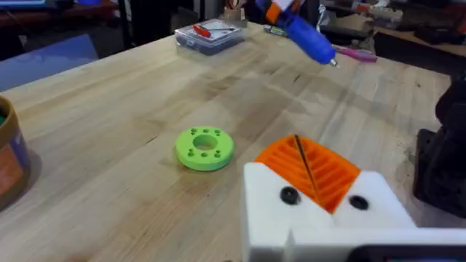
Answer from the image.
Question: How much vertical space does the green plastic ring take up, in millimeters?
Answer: 20mm

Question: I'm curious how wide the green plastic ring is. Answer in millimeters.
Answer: 84mm

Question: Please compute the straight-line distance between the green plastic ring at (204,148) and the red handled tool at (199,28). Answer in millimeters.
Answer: 454mm

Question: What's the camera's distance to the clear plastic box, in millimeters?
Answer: 730mm

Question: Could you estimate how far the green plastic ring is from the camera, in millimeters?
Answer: 423mm

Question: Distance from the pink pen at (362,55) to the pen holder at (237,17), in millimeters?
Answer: 430mm

